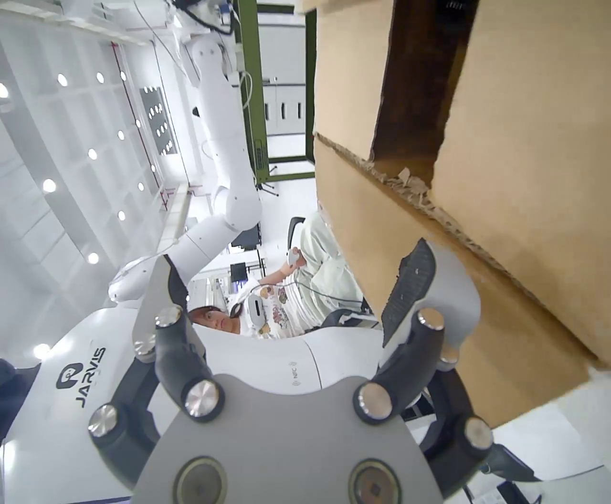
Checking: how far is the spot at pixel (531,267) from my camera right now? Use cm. around 8.6 cm
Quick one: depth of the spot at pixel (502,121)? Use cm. around 8.8 cm
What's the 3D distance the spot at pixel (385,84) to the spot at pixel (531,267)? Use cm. around 14.4 cm
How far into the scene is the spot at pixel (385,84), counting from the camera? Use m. around 0.154 m
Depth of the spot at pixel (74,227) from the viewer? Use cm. around 413.8 cm
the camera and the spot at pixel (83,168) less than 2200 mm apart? no
